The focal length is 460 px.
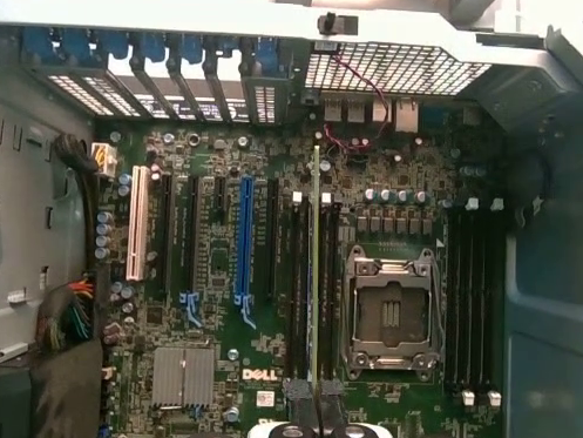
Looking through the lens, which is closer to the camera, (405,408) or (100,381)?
(100,381)

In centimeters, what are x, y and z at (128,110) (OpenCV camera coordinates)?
(-12.0, -8.0, 33.9)

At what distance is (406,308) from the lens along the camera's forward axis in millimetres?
362

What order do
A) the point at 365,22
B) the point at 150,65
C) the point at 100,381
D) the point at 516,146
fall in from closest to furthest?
the point at 365,22 < the point at 150,65 < the point at 100,381 < the point at 516,146

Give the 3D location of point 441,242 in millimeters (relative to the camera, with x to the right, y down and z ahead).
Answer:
(120, 19, 368)

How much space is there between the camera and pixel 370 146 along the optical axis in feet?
1.214

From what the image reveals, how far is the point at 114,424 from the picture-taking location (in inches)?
13.76

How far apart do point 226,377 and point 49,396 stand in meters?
0.134

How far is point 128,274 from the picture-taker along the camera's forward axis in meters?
0.343

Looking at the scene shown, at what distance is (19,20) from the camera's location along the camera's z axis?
214 mm

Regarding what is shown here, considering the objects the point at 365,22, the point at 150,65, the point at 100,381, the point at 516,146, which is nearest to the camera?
the point at 365,22

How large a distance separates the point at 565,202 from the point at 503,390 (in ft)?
0.520

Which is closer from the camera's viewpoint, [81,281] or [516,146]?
[81,281]

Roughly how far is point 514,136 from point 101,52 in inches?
11.75

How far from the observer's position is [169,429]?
35.1cm

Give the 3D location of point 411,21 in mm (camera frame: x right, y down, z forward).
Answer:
(58, -96, 222)

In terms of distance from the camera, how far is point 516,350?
0.348m

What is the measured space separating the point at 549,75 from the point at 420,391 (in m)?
0.244

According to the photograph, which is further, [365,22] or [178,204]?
[178,204]

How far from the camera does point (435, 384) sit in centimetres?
36.1

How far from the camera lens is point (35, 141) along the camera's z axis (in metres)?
0.278

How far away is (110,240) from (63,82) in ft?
0.416

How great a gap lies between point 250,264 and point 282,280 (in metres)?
0.027
